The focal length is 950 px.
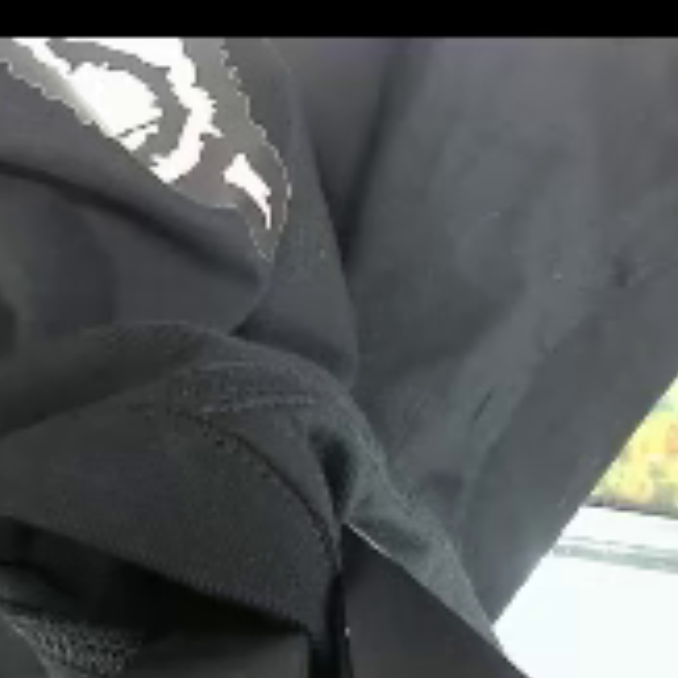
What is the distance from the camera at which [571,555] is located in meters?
0.364

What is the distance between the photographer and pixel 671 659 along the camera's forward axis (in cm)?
37.5

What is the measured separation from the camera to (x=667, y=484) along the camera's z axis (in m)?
0.356

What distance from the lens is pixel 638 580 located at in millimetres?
367

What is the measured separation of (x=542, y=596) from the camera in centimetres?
36.6

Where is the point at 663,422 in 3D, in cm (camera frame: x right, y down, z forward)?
(11.8, 3.0, 34.8)

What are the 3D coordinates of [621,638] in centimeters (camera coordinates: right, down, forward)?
(11.3, 11.9, 37.3)

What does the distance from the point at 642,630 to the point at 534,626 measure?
4.3cm

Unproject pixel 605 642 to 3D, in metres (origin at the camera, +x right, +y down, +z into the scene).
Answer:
(0.106, 0.121, 0.373)

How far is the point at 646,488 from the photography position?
1.169 ft

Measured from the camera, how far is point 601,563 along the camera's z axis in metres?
0.365

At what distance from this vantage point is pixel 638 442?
1.151 ft

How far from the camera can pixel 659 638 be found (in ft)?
1.224
